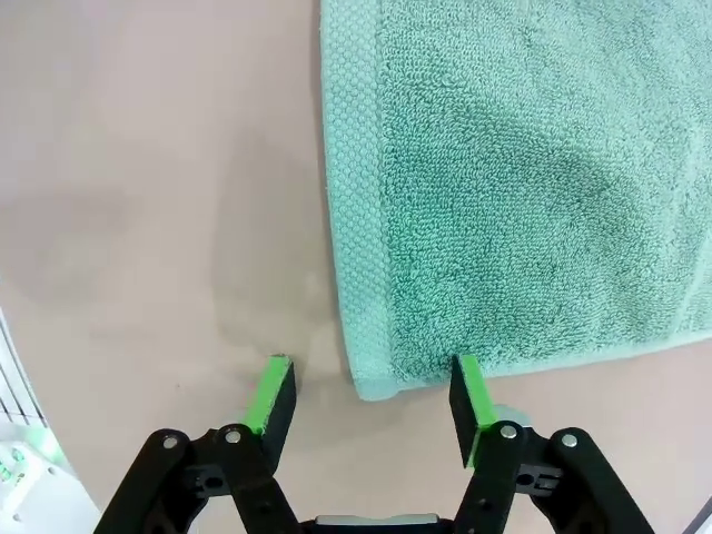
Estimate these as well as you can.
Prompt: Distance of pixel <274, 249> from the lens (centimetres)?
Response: 13.2 cm

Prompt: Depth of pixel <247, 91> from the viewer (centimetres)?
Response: 11.2 cm

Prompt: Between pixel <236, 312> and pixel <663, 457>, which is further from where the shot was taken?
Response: pixel <663, 457>

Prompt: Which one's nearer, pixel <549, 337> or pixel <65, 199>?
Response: pixel <65, 199>

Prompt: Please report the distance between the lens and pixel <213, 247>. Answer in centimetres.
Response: 13.0 cm

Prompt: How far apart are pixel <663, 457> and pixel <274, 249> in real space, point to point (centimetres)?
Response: 30.3 cm

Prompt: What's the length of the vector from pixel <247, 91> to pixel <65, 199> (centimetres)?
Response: 7.8 cm

